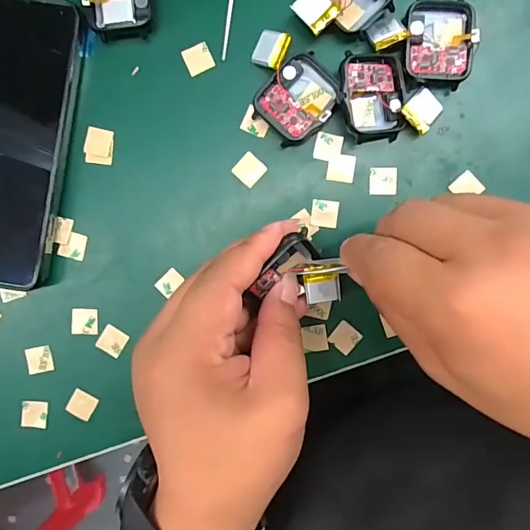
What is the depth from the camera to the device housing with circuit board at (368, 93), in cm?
24.3
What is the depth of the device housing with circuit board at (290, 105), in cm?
24.7
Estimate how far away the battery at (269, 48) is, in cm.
24.5
